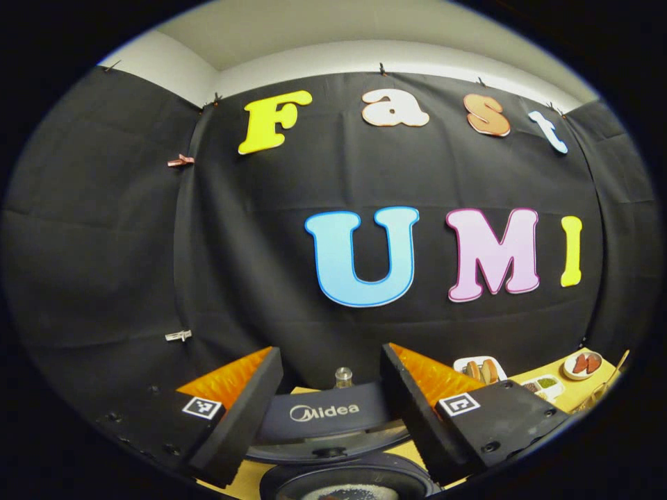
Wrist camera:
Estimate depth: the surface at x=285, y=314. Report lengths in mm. 624 mm.
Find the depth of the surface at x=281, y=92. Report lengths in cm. 71.1 cm.
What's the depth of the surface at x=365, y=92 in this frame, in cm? 64.9 cm.
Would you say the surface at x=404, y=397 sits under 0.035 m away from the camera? No.
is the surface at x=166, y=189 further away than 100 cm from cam No.
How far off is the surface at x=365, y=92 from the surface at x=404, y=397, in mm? 966 mm.
